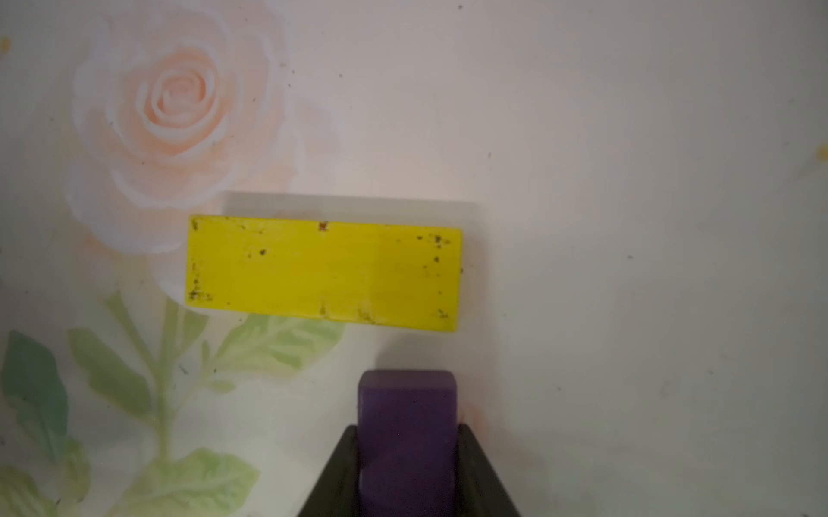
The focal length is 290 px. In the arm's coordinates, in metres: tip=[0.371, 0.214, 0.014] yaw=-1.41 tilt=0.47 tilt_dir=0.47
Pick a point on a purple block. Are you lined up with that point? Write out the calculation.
Purple block: pixel (407, 429)
Going straight down, the gripper lands at: (408, 434)
Offset right in the picture ≈ 0.001 m
Offset up in the picture ≈ 0.007 m
Picture right, in the arm's axes = (cos(yaw), sin(yaw)) = (cos(-1.41), sin(-1.41)) = (0.160, -0.987)
Picture up, in the arm's axes = (-sin(yaw), cos(yaw)) = (0.987, 0.160)
Move = offset right * picture right + offset up * picture up = 0.001 * (0.160, -0.987) + 0.007 * (0.987, 0.160) = (0.007, 0.000) m
New position = tip + move = (0.371, 0.214) + (0.007, 0.000) = (0.378, 0.214) m
Distance to move = sqrt(0.007^2 + 0.000^2) = 0.007 m
Lined up (within 0.02 m)? 0.007 < 0.02, so yes
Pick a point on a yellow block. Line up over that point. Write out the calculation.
Yellow block: pixel (323, 273)
Going straight down, the gripper lands at: (408, 434)
Offset right in the picture ≈ -0.026 m
Offset up in the picture ≈ 0.049 m
Picture right, in the arm's axes = (cos(yaw), sin(yaw)) = (cos(-1.41), sin(-1.41)) = (0.160, -0.987)
Picture up, in the arm's axes = (-sin(yaw), cos(yaw)) = (0.987, 0.160)
Move = offset right * picture right + offset up * picture up = -0.026 * (0.160, -0.987) + 0.049 * (0.987, 0.160) = (0.044, 0.034) m
New position = tip + move = (0.371, 0.214) + (0.044, 0.034) = (0.415, 0.248) m
Distance to move = sqrt(0.044^2 + 0.034^2) = 0.056 m
Already lined up (within 0.02 m)? 0.056 >= 0.02, so no
